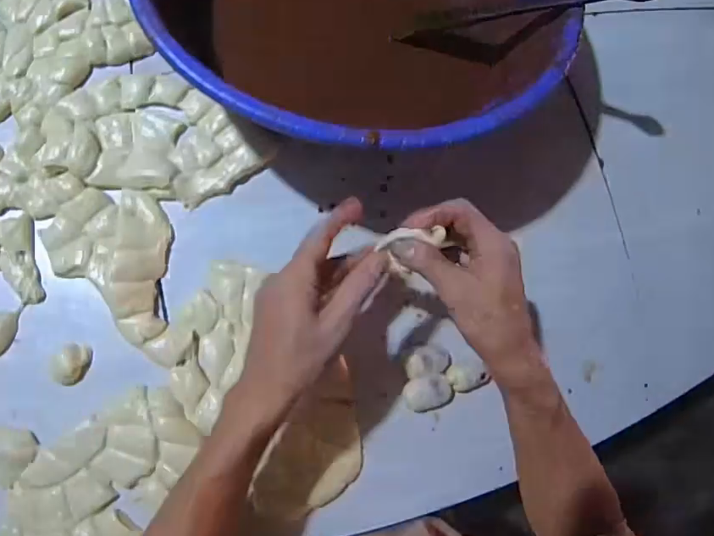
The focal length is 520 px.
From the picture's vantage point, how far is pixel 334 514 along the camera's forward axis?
1.470ft

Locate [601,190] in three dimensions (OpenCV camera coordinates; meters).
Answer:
(0.285, -0.079, 0.551)

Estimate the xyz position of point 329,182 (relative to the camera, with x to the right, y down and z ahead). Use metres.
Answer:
(-0.027, -0.081, 0.495)

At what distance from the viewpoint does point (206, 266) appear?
18.35 inches

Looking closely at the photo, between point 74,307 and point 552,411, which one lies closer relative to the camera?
point 552,411

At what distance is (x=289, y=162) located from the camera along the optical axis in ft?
1.594

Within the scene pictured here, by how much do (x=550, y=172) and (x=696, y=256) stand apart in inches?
9.49

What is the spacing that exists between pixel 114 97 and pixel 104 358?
0.263m

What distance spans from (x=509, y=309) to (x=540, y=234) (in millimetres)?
207

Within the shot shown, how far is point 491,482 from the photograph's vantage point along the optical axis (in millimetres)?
478

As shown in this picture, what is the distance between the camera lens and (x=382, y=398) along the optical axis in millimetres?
478

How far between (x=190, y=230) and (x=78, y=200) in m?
0.118

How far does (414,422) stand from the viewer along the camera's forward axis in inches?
18.86

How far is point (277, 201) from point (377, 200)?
0.097 m

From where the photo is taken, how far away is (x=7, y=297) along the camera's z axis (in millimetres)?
423

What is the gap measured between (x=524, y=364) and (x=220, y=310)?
0.868 ft

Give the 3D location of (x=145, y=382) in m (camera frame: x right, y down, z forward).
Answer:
(-0.187, 0.108, 0.437)

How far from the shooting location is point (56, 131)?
0.447 meters

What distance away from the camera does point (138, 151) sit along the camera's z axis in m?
0.463
